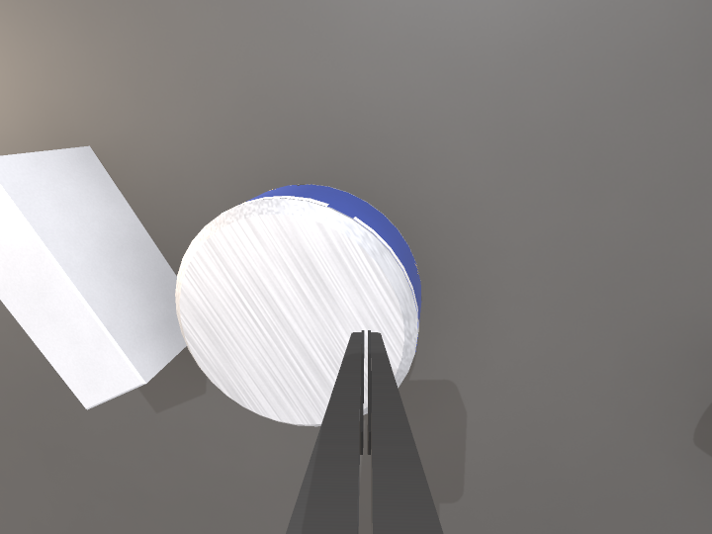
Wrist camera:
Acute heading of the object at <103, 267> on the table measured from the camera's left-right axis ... 61°
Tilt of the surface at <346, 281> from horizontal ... 0°
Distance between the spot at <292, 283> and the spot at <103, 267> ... 7.1 centimeters
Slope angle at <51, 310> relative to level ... 0°
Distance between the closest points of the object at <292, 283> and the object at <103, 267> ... 1.0 centimeters
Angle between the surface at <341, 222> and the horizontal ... 45°
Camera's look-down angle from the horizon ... 67°
